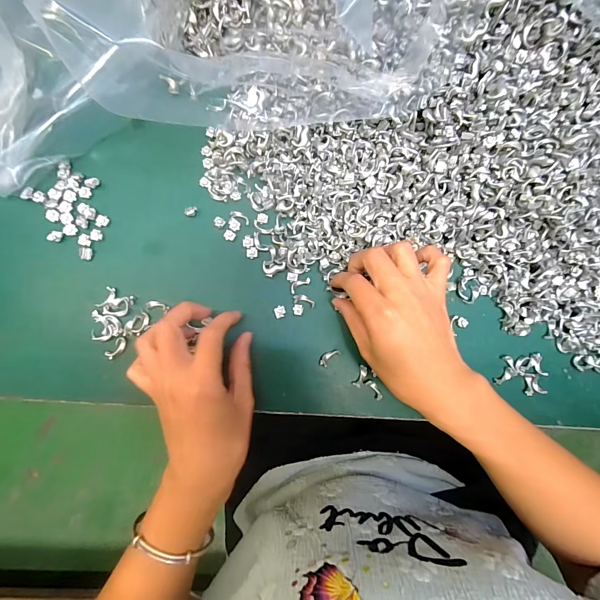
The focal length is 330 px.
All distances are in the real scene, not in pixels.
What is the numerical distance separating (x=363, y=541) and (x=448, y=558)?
2.09 inches

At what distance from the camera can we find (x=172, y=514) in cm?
23.9

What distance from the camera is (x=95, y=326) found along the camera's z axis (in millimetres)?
263

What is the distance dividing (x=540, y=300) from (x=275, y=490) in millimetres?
336

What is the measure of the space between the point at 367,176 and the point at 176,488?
28.5 cm

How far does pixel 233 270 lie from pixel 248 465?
9.28 inches

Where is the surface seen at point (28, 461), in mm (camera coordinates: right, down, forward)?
(-742, 442, 901)

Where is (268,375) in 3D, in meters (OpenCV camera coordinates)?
(-0.027, 0.064, 0.279)

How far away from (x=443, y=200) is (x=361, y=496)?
0.271 m

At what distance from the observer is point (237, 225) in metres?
0.285

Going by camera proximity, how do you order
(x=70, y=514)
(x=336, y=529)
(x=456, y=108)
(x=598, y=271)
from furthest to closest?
1. (x=70, y=514)
2. (x=598, y=271)
3. (x=456, y=108)
4. (x=336, y=529)

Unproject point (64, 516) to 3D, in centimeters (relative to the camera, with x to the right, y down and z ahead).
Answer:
(-63.6, 58.6, 88.8)

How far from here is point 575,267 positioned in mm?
300

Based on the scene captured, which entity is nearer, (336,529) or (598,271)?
(336,529)

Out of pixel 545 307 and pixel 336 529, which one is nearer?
pixel 336 529

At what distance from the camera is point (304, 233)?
28.8cm

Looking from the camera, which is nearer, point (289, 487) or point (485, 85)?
point (485, 85)

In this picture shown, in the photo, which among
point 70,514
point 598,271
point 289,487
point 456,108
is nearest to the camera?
point 456,108

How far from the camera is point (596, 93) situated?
26.7 centimetres

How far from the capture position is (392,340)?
8.55 inches

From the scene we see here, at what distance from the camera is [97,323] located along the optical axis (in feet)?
0.865

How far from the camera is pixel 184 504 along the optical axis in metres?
0.236

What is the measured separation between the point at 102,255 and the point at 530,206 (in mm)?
357
